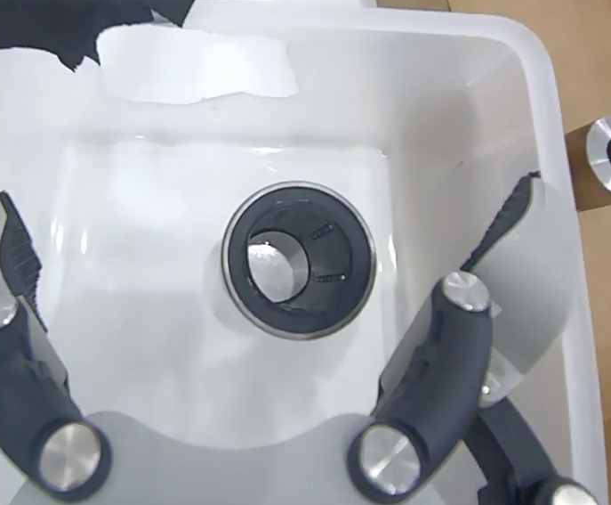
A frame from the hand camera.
[request] By what amount is the point at (480,19) deeper than the point at (0,394)? In centimetres, please. Leave out the unit.
[reply] 5.9
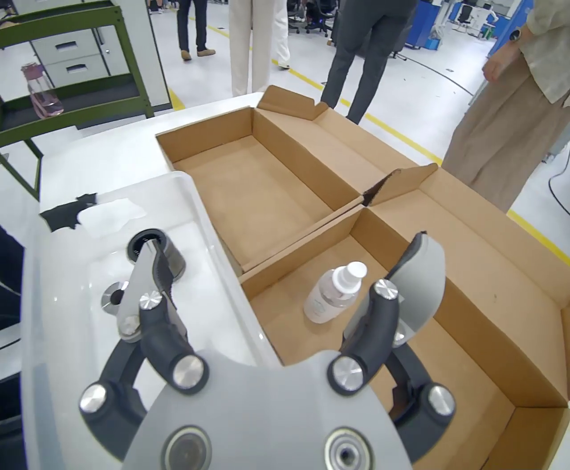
[request] By what amount is the point at (271,80) deeper than the point at (244,298)? In centimetres, please. Leave out the unit.
[reply] 191.6
